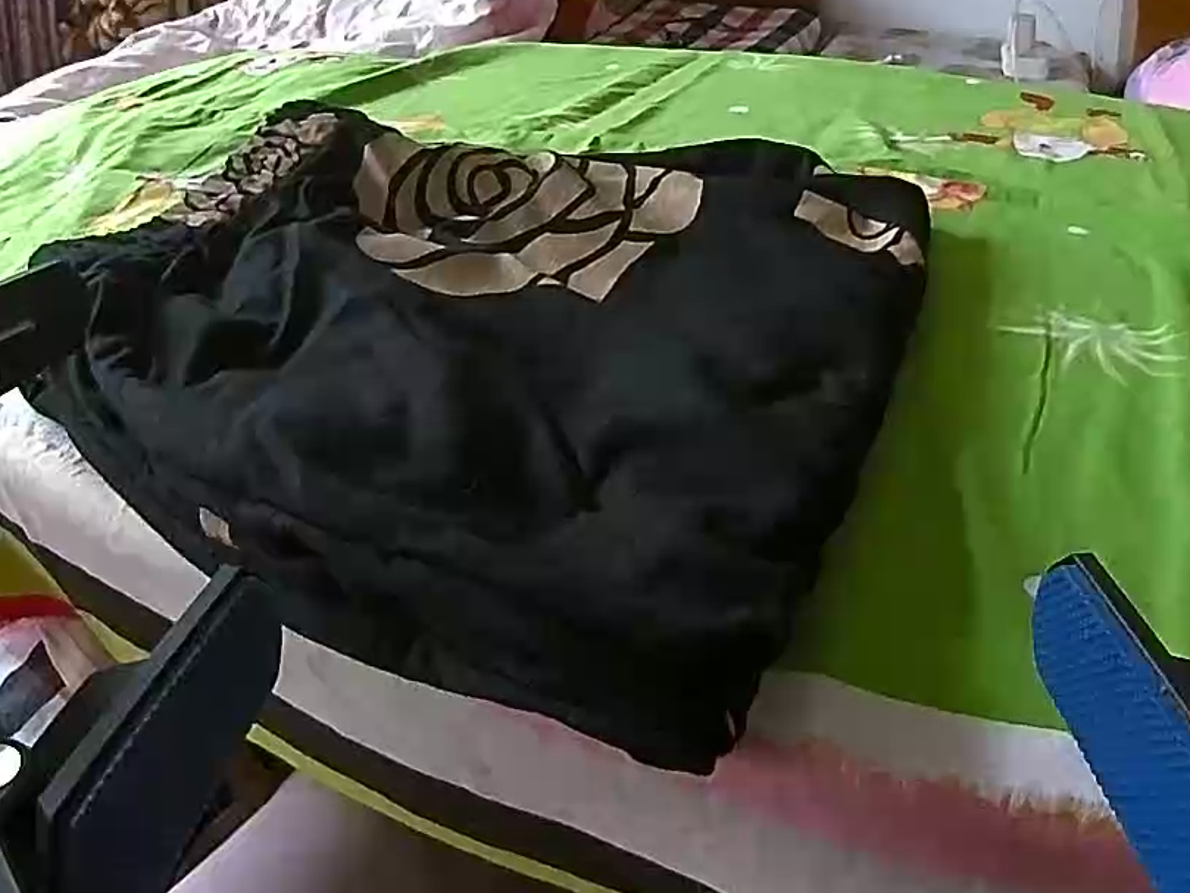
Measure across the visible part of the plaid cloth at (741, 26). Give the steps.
Physical size ≈ 38.0 cm
Edges: (617, 20), (825, 30)
Apparent size = √((825 - 617)² + (30 - 20)²) = 208 px
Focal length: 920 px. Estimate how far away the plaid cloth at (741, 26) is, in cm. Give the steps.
Distance from the camera = focal length × physical size / apparent size = 920 × 38.0 / 208 = 168.1 cm
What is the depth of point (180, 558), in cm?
22.7
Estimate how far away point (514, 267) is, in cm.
33.9
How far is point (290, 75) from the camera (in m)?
0.674
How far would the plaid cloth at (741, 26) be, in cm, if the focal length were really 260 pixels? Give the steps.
Distance from the camera = focal length × physical size / apparent size = 260 × 38.0 / 208 = 47.5 cm
